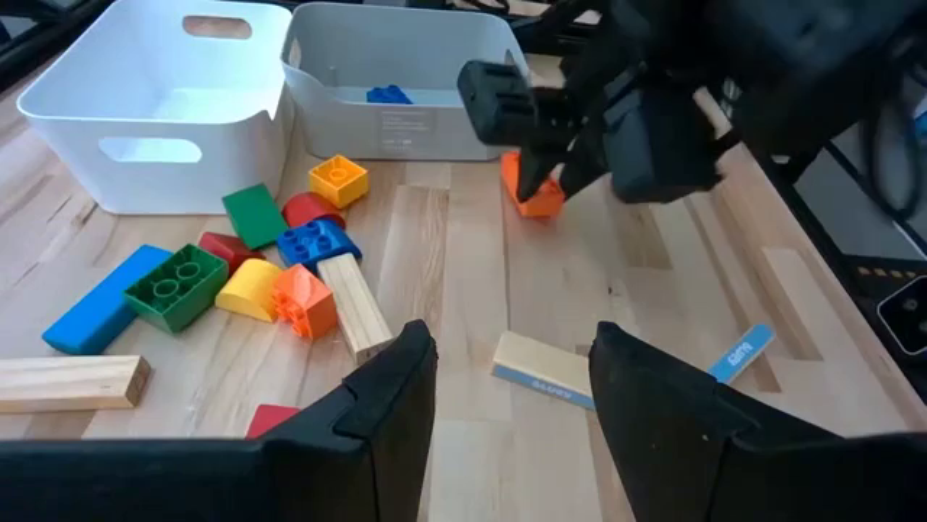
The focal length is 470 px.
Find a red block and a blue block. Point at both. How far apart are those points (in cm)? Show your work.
Red block: at (307, 208), depth ≈ 33.6 cm
Blue block: at (97, 318), depth ≈ 26.0 cm
Difference across the image ≈ 11.6 cm
Depth difference = 33.6 - 26.0 = 7.6 cm
Distance = √(difference across the image² + depth difference²) = √(11.6² + 7.6²) = 13.9 cm
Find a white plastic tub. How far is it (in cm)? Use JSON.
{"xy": [160, 106], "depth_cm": 42.7}
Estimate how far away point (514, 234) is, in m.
0.369
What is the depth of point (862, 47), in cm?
16.1
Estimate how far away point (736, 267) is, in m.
0.372
